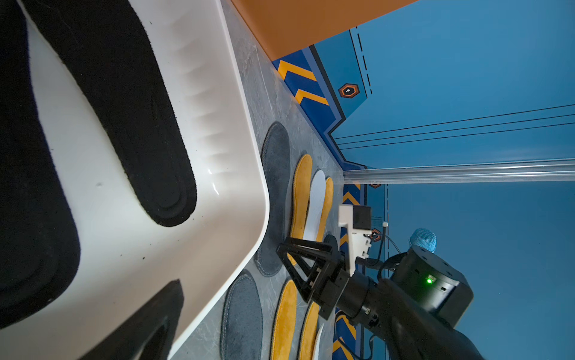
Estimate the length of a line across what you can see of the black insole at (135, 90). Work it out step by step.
Physical span ≈ 6.9 cm
Opposite edges: (96, 114), (161, 76)
Apparent span = √((161 − 96)² + (114 − 76)²) = 75 px
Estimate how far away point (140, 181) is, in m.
0.18
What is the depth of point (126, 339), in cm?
6.1
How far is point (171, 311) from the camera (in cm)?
8.4
